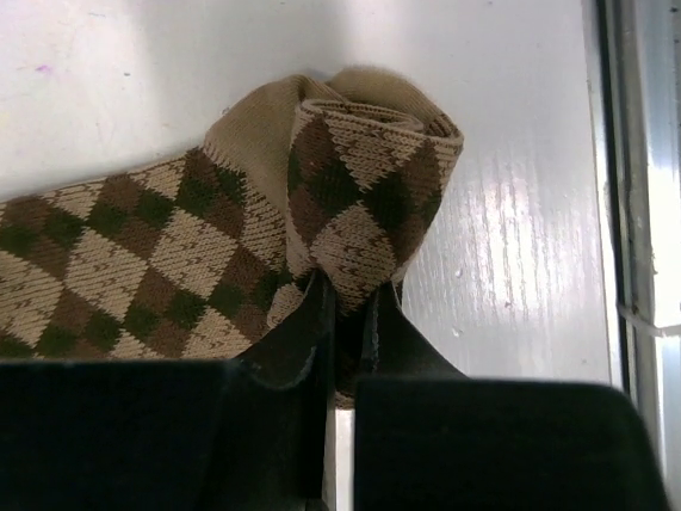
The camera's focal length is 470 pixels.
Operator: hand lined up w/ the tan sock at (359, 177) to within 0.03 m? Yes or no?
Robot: no
